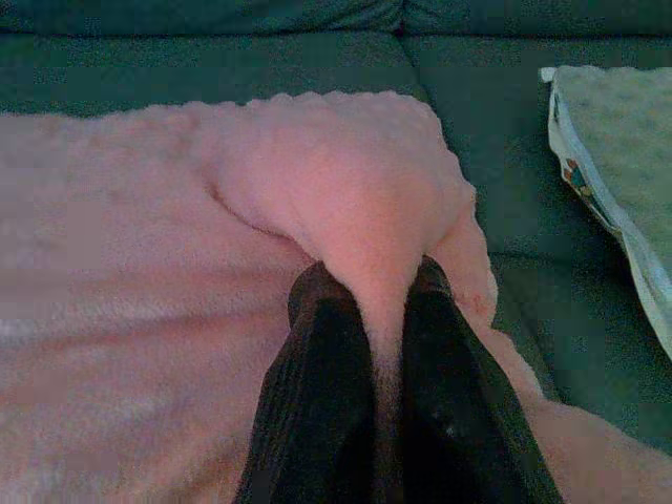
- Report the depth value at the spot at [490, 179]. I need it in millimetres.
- Depth: 290 mm.
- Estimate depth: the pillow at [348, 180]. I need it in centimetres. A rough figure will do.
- The camera is 8 cm from the pillow at [348, 180].
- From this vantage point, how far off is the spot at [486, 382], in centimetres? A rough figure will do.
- Looks like 6 cm.
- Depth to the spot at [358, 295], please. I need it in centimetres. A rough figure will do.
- 7 cm.
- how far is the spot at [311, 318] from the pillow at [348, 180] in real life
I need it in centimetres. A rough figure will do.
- Looks like 3 cm.
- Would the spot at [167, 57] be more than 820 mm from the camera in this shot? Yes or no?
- No.
